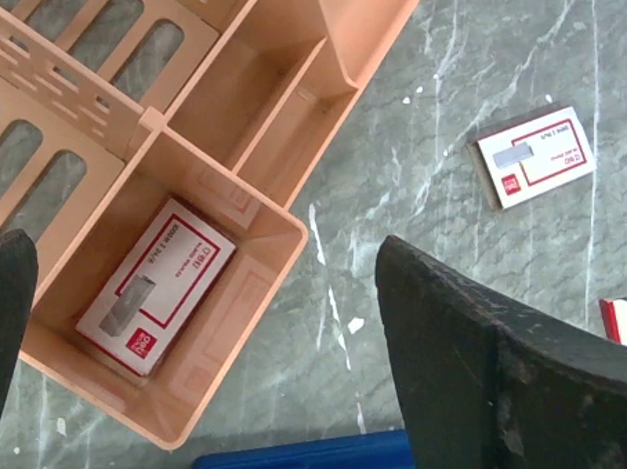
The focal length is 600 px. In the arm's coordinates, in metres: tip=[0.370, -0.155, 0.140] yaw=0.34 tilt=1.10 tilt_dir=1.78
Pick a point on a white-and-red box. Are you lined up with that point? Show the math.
White-and-red box: pixel (153, 290)
Where the gripper would land if lowered vertically: (149, 266)
Offset right in the picture ≈ 0.002 m
Offset up in the picture ≈ -0.010 m
Picture right, in the arm's axes = (cos(yaw), sin(yaw)) = (cos(0.34), sin(0.34)) = (0.943, 0.333)
Picture up, in the arm's axes = (-sin(yaw), cos(yaw)) = (-0.333, 0.943)
Move = offset right × picture right + offset up × picture up = 0.002 × (0.943, 0.333) + (-0.010) × (-0.333, 0.943) = (0.005, -0.009) m
Target = tip + move = (0.370, -0.155) + (0.005, -0.009) = (0.375, -0.164) m
Distance to move = √(0.005² + (-0.009)²) = 0.010 m
Lined up (within 0.02 m)? 0.010 < 0.02, so yes
